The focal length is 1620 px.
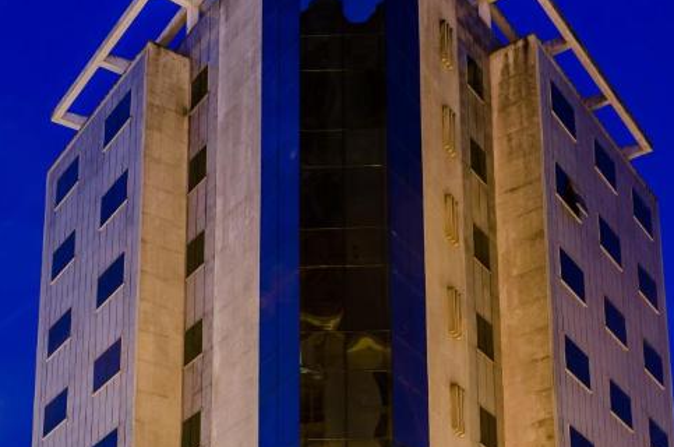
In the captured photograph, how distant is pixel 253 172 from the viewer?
53.4 meters

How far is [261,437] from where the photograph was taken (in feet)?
160

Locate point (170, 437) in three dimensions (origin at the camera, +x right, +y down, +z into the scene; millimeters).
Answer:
(-5518, 7141, 53729)

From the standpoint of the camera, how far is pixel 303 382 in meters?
48.2

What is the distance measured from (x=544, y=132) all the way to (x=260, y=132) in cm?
1174

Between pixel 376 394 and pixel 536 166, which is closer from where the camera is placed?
pixel 376 394

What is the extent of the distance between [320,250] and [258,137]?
5.43m

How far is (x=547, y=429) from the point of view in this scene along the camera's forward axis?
5432 centimetres

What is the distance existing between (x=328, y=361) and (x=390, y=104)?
29.2ft

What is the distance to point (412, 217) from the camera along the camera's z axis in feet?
170

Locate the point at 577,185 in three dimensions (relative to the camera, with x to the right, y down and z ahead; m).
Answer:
(8.97, -1.42, 62.05)

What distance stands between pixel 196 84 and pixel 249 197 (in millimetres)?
7918

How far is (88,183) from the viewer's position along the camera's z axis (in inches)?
2461

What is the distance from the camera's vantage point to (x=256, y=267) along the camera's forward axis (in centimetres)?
5171

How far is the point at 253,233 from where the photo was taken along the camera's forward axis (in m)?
52.4

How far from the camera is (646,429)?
2493 inches

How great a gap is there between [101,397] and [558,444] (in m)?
15.8

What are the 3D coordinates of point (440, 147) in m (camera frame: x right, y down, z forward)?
(3.47, -2.56, 55.50)

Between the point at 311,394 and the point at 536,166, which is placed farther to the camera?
the point at 536,166

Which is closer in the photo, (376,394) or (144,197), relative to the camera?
(376,394)

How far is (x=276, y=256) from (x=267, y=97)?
5809 millimetres
